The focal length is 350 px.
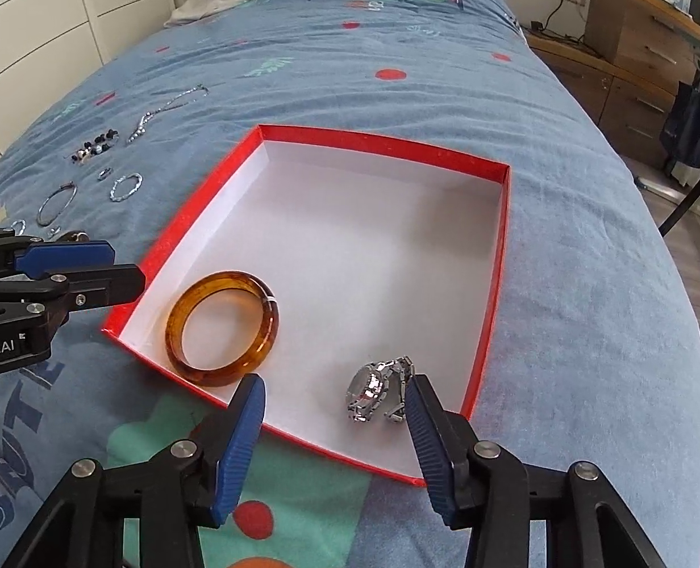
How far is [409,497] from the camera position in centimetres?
13.7

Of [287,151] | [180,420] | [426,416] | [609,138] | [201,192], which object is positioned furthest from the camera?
[609,138]

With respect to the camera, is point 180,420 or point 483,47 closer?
point 180,420

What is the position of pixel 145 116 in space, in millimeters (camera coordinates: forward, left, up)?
(390, 285, 240)

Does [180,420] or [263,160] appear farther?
[263,160]

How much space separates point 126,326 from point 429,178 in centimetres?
23.2

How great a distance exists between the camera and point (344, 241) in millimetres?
235

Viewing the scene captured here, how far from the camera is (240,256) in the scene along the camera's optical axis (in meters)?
0.23

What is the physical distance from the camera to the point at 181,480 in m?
0.06

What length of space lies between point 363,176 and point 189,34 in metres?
1.03

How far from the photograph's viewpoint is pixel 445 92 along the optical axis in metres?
0.38

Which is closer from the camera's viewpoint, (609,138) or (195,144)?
(195,144)

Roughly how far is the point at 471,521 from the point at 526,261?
18.9 centimetres

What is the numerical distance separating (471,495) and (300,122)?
361 mm

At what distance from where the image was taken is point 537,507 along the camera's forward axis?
0.201 ft

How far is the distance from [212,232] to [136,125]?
29.5 centimetres

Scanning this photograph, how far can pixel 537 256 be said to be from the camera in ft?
0.71

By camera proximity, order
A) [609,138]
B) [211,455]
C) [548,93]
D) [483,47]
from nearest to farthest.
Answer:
[211,455] < [548,93] < [483,47] < [609,138]

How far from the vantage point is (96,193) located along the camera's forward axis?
11.71 inches

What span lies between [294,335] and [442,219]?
0.13 metres

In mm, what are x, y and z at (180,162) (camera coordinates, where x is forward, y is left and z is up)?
(300, 165, 121)

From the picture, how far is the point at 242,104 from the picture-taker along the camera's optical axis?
14.92 inches

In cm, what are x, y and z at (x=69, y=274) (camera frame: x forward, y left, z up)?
(10.8, 11.3, 0.4)
